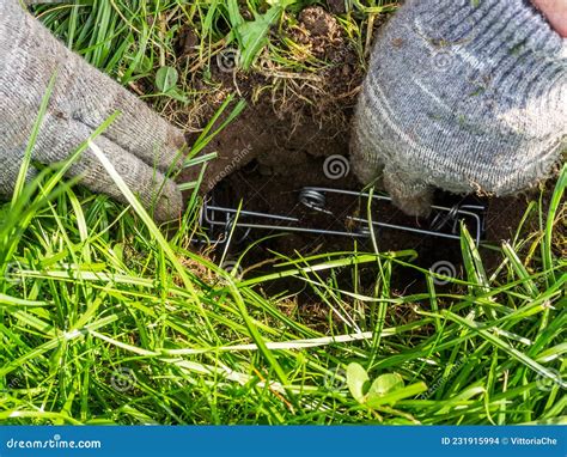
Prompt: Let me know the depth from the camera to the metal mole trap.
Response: around 66 centimetres

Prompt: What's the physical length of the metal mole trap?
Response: around 17 centimetres

